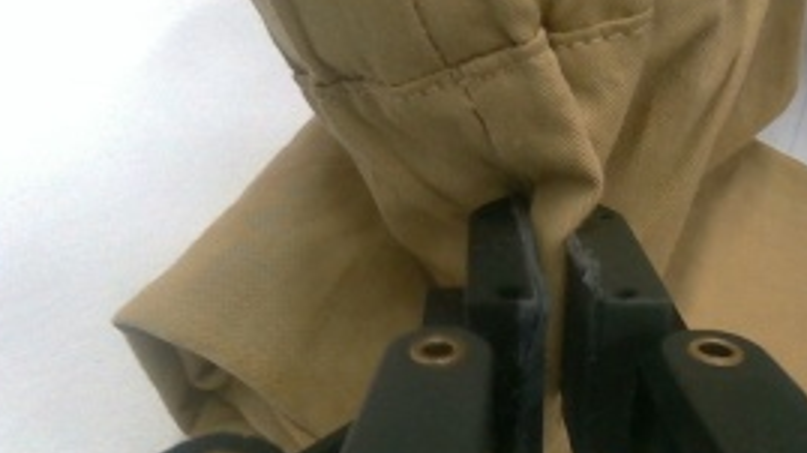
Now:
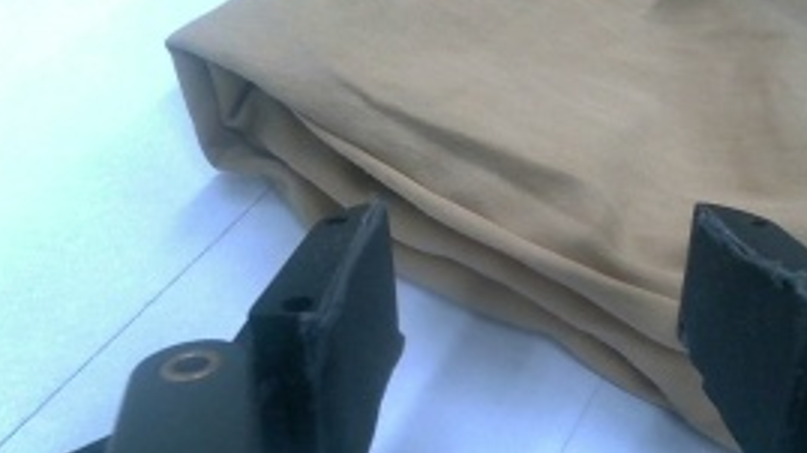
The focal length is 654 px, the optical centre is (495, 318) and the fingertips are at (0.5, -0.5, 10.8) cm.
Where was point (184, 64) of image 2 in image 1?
[139, 341]
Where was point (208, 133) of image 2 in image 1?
[177, 398]
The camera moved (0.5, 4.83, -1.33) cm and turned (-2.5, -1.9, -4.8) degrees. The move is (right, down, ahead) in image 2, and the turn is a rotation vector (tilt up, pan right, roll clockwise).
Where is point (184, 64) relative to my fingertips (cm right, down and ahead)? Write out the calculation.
Same point in image 1: (139, 341)
Lens distortion: small
Without the rotation = (139, 341) rotated by (2.5, 1.9, 4.8) degrees = (167, 284)
Shift in y = 284 − 64 = 220 px
Pixels from centre = 284 − 318 = -34 px
Depth = (focal length × move down − pixels from centre × move ahead) ÷ shift = (654 × 4.83 − (-34) × (-1.33)) ÷ 220 = (3158.82 − 45.22) ÷ 220 = 3113.6 ÷ 220 = 14.2 cm
Right of the camera = (x − centre x) × depth ÷ focal length = (184 − 495) × 14.2 ÷ 654 = -6.8 cm
Down from the camera = (y − centre y) × depth ÷ focal length = (64 − 318) × 14.2 ÷ 654 = -5.5 cm
Offset = (right, down, depth) − fingertips = (-6.8, -5.5, 14.2) − (0.5, -0.5, 10.8) = (-7.3, -5.0, 3.4) cm
Would closing now pinch that exact spot? no
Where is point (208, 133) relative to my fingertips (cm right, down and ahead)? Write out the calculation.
Same point in image 1: (177, 398)
Lens distortion: small
Without the rotation = (177, 398) rotated by (2.5, 1.9, 4.8) degrees = (200, 343)
Shift in y = 343 − 133 = 210 px
Pixels from centre = 343 − 318 = 25 px
Depth = (focal length × move down − pixels from centre × move ahead) ÷ shift = (654 × 4.83 − 25 × (-1.33)) ÷ 210 = (3158.82 − (-33.25)) ÷ 210 = 3192.07 ÷ 210 = 15.2 cm
Right of the camera = (x − centre x) × depth ÷ focal length = (208 − 495) × 15.2 ÷ 654 = -6.7 cm
Down from the camera = (y − centre y) × depth ÷ focal length = (133 − 318) × 15.2 ÷ 654 = -4.3 cm
Offset = (right, down, depth) − fingertips = (-6.7, -4.3, 15.2) − (0.5, -0.5, 10.8) = (-7.2, -3.8, 4.4) cm
Would closing now pinch that exact spot? no
